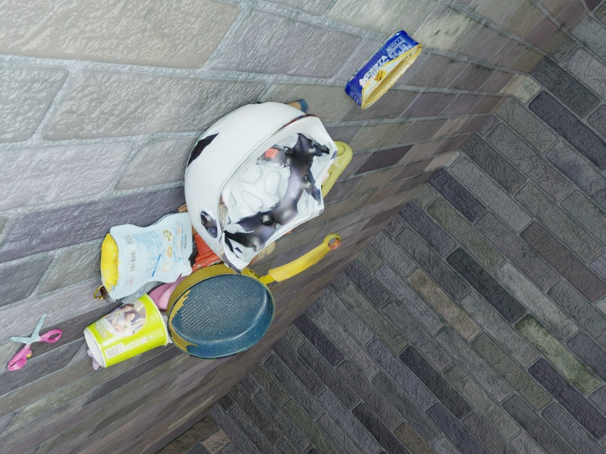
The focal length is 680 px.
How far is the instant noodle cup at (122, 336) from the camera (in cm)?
123.1
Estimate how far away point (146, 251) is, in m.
1.02
